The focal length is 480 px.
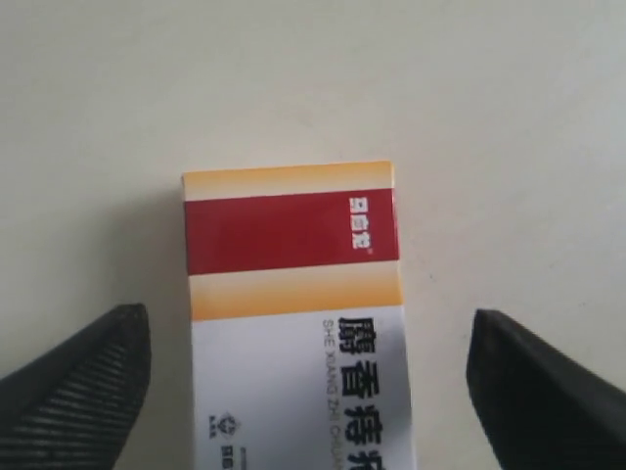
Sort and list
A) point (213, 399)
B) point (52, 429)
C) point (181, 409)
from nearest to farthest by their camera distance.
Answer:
point (52, 429) → point (213, 399) → point (181, 409)

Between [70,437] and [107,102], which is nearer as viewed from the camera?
[70,437]

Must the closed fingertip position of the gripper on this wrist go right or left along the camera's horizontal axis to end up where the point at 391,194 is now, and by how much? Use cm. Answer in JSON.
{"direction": "right", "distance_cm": 2.1}

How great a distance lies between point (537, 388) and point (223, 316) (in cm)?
7.6

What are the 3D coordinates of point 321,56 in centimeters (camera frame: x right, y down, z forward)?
(0.4, -5.5, 16.8)

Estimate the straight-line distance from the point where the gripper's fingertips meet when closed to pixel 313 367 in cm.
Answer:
1.3

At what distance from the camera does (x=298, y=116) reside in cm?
16.6

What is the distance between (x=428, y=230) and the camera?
0.165 meters

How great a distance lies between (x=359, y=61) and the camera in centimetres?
16.9

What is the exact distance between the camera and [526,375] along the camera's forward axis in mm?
93

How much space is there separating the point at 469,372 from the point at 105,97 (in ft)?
0.462

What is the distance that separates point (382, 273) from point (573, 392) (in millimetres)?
58

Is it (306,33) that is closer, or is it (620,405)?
(620,405)

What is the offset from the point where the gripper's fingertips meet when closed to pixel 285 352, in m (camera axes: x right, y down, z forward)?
(-0.009, 0.005, 0.009)

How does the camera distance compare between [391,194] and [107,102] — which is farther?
[107,102]

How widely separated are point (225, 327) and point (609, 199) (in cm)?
13.8

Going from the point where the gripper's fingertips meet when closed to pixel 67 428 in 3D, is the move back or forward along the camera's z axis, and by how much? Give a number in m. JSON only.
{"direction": "back", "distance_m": 0.038}

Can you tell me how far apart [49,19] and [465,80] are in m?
0.144

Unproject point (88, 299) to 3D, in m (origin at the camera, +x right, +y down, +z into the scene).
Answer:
(-0.073, 0.028, 0.158)

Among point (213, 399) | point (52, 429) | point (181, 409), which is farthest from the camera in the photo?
point (181, 409)

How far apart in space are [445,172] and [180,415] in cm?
12.0

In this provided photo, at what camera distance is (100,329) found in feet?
0.324

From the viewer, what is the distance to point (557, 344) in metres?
0.165

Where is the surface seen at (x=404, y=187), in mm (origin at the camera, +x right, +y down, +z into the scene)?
(32, -9, 166)

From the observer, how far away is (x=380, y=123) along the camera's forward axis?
167 mm

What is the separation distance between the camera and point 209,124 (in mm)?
165

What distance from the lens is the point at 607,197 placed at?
6.66 inches
